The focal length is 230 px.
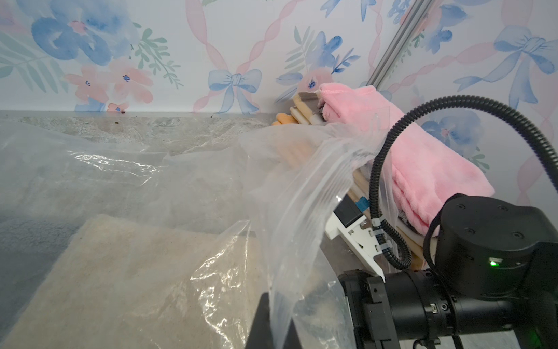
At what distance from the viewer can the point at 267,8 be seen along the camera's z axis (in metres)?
0.498

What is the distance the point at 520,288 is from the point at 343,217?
14.9 cm

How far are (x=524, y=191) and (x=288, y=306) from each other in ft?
2.419

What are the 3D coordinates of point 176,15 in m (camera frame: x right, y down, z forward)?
(-0.197, -0.285, 0.430)

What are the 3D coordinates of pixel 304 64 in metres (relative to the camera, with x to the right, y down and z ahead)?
(0.072, -0.292, 0.647)

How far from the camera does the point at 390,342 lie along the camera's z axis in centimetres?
19.7

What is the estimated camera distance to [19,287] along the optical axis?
9.63 inches

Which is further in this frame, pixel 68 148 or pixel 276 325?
pixel 68 148

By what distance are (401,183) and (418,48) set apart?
0.543m

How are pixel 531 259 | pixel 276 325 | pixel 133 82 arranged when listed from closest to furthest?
pixel 276 325 → pixel 531 259 → pixel 133 82

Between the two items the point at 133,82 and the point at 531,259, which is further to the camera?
the point at 133,82

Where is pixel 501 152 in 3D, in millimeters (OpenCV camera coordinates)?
(547, -52, 575)

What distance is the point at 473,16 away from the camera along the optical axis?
1.942ft

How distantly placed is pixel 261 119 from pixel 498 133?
23.49 inches

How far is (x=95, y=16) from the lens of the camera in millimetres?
377

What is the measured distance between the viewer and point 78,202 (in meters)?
0.324

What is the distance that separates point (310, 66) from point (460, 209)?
22.27 inches

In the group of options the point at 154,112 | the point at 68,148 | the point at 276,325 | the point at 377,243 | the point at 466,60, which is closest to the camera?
the point at 276,325

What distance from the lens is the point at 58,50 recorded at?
38.2 cm

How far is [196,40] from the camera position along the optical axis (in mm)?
476

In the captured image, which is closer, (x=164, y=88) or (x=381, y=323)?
(x=381, y=323)

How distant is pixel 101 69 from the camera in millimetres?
427

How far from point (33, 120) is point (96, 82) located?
11.7cm
